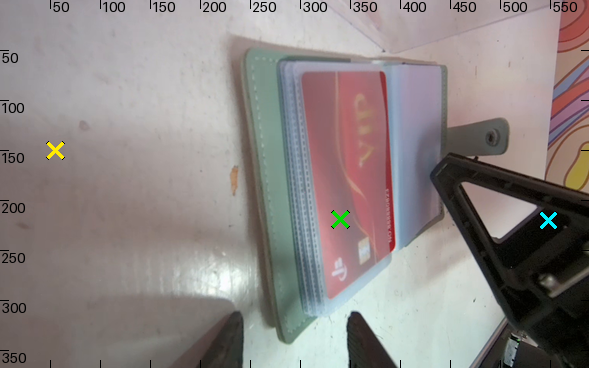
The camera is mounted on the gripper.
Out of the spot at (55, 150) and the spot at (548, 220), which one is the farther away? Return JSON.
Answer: {"answer": "spot at (548, 220)"}
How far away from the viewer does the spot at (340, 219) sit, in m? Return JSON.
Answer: {"answer_m": 0.116}
